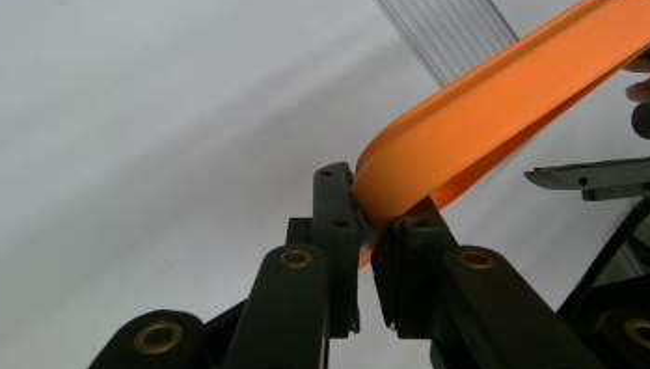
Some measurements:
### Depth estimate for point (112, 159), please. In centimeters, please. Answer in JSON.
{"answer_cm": 22.3}

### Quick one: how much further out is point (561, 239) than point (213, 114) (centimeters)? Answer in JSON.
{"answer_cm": 6.5}

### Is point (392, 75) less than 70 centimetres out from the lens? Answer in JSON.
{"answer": true}

